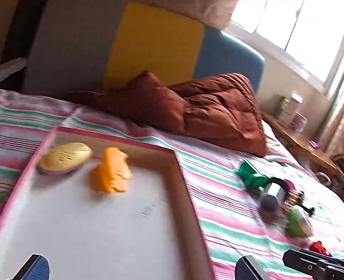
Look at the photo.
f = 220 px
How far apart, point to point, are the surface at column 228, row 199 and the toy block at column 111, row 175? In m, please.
0.21 m.

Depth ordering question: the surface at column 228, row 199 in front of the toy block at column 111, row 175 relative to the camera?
No.

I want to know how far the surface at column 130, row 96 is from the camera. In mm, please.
447 mm.

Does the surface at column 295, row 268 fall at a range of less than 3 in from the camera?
No.

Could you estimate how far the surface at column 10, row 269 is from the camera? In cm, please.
12 cm.

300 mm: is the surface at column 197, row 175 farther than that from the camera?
Yes.

